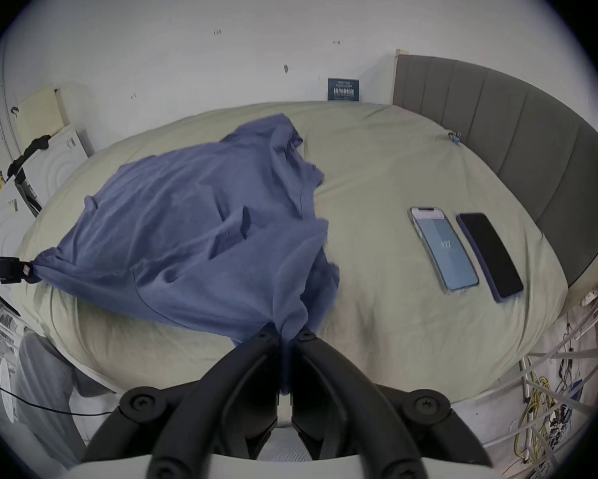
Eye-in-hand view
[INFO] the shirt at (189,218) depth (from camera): 10 in
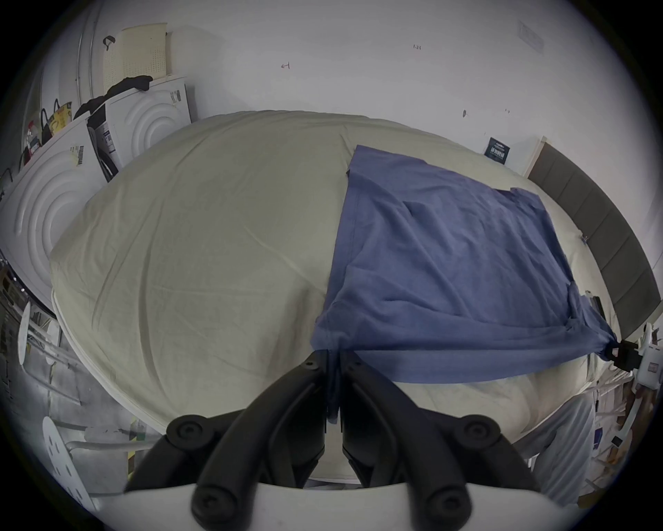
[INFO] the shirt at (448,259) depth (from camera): 9 in
